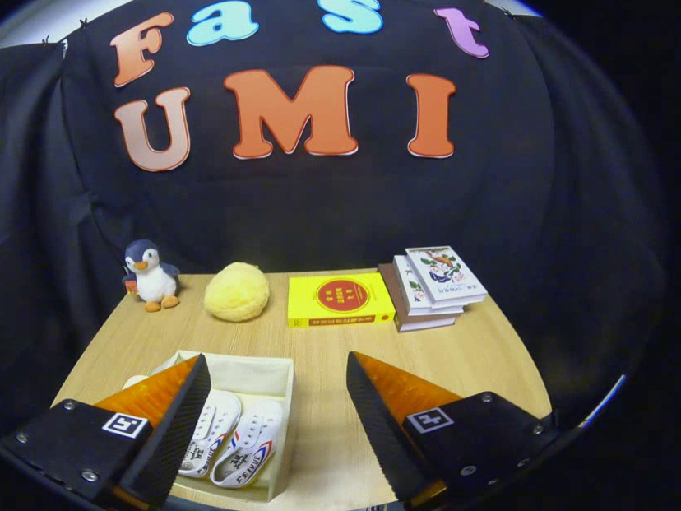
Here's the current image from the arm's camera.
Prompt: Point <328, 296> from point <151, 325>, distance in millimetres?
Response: 411 mm

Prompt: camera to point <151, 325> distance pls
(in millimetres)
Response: 481 mm

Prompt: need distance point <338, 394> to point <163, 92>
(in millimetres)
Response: 959 mm

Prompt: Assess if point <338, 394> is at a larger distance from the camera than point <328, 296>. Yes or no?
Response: no

